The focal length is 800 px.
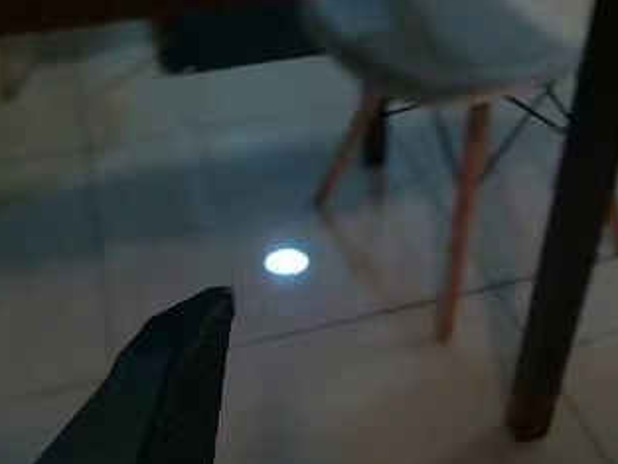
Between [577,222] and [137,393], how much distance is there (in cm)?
74.9

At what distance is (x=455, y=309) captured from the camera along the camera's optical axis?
42.56 inches

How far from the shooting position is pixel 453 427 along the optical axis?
97.7cm

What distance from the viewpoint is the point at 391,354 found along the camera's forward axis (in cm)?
106.4

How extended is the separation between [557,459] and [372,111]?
22.22 inches

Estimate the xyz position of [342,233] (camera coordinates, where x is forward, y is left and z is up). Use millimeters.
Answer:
(1243, -54, -2)

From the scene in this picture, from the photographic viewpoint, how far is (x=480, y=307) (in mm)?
1130

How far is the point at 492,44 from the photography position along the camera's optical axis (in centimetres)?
89.2

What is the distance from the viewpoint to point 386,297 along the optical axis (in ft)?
3.75

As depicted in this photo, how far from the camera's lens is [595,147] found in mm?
710

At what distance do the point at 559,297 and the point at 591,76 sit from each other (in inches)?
10.48

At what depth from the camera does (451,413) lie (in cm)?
99.2

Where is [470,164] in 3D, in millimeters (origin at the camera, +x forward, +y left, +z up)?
(1010, -207, 86)

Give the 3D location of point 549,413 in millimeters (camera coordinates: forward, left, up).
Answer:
(950, -290, -218)

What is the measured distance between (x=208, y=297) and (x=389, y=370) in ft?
3.15

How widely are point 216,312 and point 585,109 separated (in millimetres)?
653

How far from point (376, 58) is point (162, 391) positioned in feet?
2.87

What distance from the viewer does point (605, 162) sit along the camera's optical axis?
0.72m
